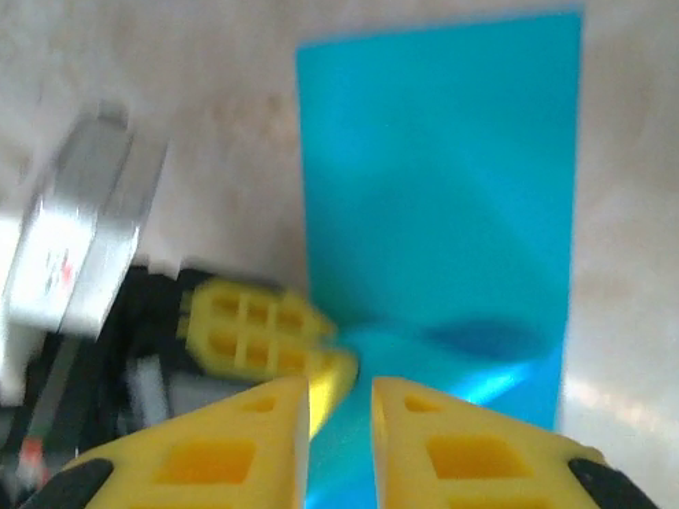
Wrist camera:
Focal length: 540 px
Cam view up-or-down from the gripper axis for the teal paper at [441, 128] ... up
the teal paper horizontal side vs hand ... right
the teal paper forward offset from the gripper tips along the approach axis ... 9 centimeters
